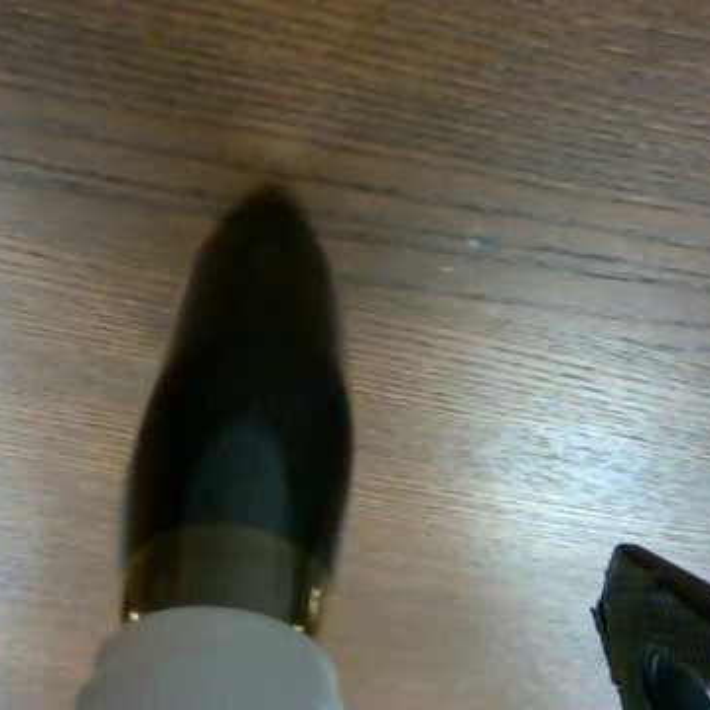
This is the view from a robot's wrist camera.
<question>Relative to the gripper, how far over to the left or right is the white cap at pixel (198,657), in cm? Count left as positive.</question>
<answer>0.9</answer>
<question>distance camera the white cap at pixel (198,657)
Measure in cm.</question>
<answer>6.4</answer>
